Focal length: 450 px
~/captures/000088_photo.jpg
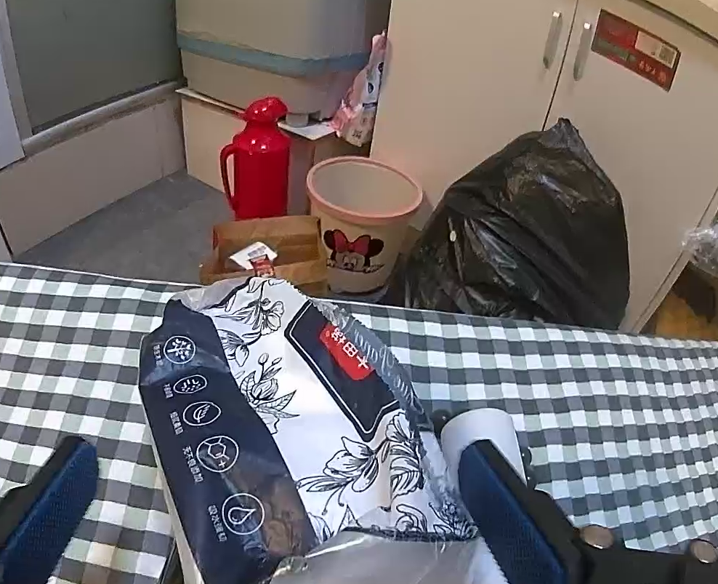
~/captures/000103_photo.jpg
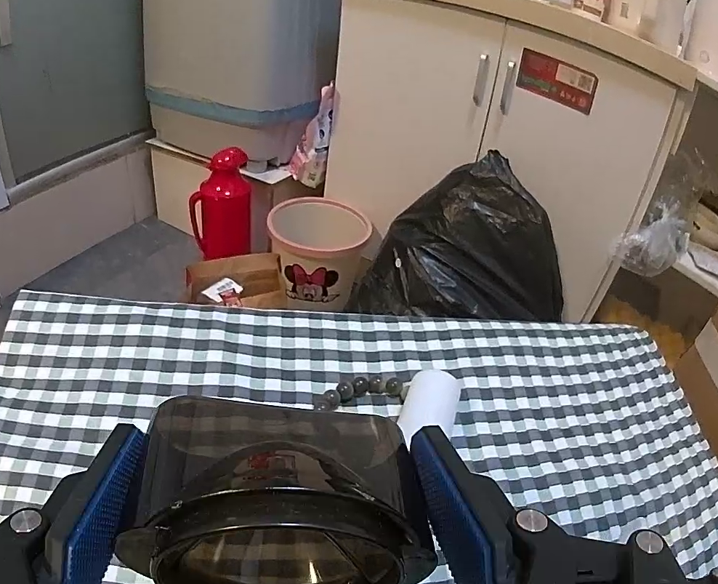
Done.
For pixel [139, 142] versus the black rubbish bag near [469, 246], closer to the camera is the black rubbish bag near [469, 246].
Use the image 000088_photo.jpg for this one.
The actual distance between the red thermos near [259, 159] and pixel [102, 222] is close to 21.2 inches.
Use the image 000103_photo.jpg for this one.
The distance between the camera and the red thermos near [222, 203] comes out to 37.1 inches.
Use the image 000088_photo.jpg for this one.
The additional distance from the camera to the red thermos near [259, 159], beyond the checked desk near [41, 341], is 26.1 inches.
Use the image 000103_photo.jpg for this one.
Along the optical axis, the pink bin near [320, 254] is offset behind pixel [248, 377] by 25.6 inches.
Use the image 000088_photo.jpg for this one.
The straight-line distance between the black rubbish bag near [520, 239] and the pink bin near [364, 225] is 11.5 inches.
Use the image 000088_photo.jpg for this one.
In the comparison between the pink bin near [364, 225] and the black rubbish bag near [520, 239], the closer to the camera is the black rubbish bag.
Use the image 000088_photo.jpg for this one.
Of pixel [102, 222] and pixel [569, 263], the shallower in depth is pixel [569, 263].
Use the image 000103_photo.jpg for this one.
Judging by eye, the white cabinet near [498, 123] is 31.4 inches from the camera.
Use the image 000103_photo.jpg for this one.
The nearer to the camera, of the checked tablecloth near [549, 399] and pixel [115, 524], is pixel [115, 524].
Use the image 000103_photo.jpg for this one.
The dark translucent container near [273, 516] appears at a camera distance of 3.0 inches.
